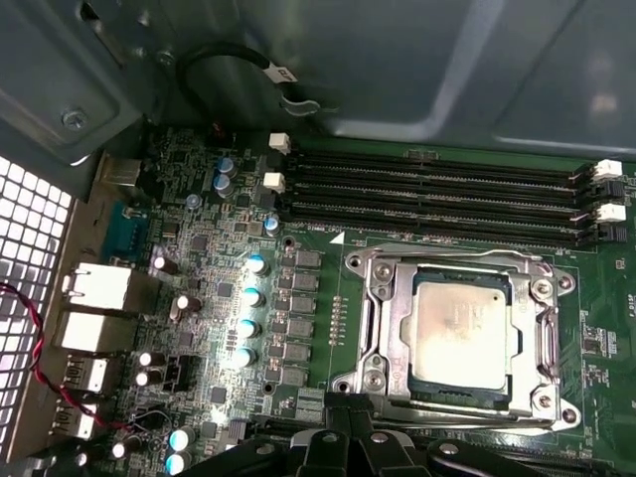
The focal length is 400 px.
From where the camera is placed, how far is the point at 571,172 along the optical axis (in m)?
0.18

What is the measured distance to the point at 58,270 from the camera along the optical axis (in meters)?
0.15

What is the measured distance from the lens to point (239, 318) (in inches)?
7.07

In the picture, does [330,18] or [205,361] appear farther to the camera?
[205,361]

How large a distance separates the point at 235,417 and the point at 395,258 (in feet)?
0.33

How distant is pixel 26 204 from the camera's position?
5.35 inches

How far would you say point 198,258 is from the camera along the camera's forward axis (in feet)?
0.62

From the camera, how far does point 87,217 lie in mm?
167

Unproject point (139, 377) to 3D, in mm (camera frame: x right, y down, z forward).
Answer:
(-74, 56, 164)

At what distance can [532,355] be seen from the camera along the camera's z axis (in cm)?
16.3

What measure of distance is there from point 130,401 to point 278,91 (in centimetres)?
15.2

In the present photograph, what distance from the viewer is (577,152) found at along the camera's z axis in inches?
7.35

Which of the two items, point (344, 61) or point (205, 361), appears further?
point (205, 361)

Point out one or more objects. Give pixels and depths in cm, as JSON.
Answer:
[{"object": "cpu cover", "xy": [457, 271], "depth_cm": 17.5}, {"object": "thin lever", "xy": [549, 339], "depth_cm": 16.5}]

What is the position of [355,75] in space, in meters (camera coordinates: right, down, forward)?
(0.016, -0.069, 0.160)

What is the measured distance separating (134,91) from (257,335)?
0.11m

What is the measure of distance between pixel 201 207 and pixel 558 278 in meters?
0.17
